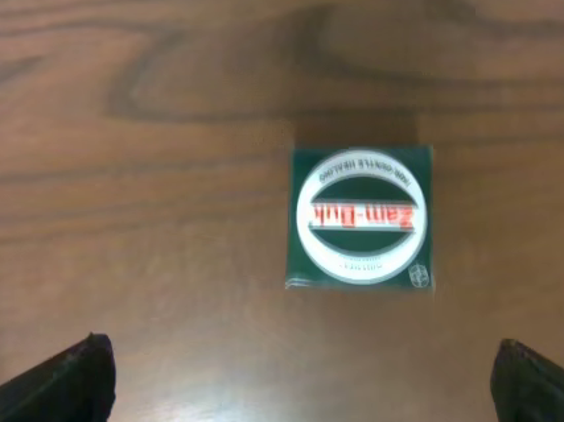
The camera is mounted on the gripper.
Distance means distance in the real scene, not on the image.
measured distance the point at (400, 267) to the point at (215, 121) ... 11.5 cm
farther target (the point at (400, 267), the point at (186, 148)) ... the point at (186, 148)
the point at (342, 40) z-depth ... 21.7 cm
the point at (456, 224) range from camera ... 21.0 cm
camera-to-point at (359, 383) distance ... 20.9 cm
